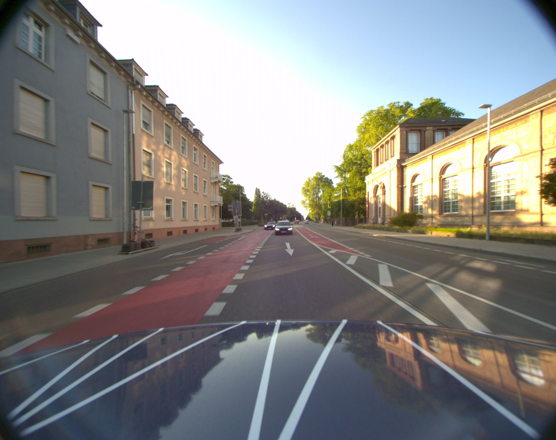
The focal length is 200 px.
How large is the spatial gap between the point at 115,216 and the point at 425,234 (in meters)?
24.4

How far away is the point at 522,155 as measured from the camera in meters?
15.4

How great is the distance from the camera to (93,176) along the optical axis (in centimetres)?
1080

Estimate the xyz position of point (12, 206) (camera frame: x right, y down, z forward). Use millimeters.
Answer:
(-10287, -609, 7531)

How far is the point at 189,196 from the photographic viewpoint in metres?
21.9

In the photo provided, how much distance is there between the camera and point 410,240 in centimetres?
1518

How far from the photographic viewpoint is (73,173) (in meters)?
9.73

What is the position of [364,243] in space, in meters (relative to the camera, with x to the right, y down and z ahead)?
(5.97, 1.49, 13.67)

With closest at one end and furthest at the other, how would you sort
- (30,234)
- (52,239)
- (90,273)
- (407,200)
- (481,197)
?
1. (90,273)
2. (30,234)
3. (52,239)
4. (481,197)
5. (407,200)

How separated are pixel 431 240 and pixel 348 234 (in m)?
7.82

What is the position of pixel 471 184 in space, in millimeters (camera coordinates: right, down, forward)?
(19174, -3704, 19418)

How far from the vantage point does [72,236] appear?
9704 millimetres

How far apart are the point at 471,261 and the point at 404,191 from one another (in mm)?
25053

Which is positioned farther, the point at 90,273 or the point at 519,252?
the point at 519,252

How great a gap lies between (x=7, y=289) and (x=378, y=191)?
41606mm

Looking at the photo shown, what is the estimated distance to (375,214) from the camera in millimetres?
37798

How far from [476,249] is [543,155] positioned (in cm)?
1150

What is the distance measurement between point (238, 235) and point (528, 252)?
20.3 metres

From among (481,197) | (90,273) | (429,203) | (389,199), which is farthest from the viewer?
(389,199)

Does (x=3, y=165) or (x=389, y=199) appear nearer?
(x=3, y=165)

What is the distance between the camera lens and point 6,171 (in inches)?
292

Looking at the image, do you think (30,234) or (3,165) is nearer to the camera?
(3,165)

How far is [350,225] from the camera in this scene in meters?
41.7
